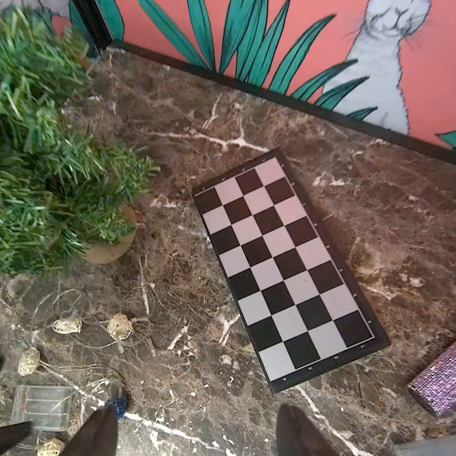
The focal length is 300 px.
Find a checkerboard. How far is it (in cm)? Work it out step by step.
Location: (312, 324)
Opposite edges: (244, 164), (332, 369)
Size in the image = sqrt((332 - 244)^2 + (369 - 164)^2) = 223 px
Real size ≈ 27.7 cm
Distance = focal length * real size / size in the image = 300 * 27.7 / 223 = 37.3 cm
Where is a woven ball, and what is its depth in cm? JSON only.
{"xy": [28, 363], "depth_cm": 42.1}
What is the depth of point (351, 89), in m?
0.452
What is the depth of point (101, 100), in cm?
57.6
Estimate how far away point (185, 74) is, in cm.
55.3
